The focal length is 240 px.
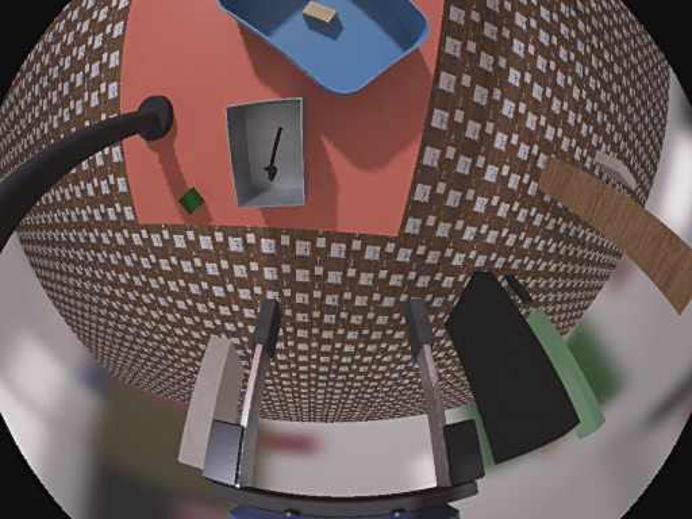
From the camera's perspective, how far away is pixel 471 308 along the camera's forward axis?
5.187ft

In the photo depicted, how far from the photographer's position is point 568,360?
1.48 metres

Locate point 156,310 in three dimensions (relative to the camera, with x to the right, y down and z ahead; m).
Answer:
(-1.760, 0.470, 1.645)

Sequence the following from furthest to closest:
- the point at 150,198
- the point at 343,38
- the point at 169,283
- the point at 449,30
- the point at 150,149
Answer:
the point at 169,283
the point at 449,30
the point at 150,198
the point at 150,149
the point at 343,38

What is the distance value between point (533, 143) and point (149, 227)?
100.99 inches

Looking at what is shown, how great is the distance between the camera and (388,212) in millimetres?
448

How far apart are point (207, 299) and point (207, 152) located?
1.57 m

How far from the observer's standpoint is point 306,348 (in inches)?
78.88

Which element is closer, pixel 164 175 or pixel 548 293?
pixel 164 175

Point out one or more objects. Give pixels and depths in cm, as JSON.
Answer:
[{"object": "bin", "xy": [258, 149], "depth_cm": 35.3}, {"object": "block", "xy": [319, 14], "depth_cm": 21.1}]

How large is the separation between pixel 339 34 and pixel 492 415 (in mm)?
1894

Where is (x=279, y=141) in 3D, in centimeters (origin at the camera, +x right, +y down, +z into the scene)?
(-11.2, -19.8, 34.9)

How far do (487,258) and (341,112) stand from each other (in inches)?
63.93

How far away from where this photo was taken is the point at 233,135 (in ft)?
0.92

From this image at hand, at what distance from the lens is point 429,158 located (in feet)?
3.63

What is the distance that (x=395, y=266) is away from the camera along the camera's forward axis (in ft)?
4.97

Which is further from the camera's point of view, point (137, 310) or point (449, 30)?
point (137, 310)

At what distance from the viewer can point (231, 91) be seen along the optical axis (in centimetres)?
28.8
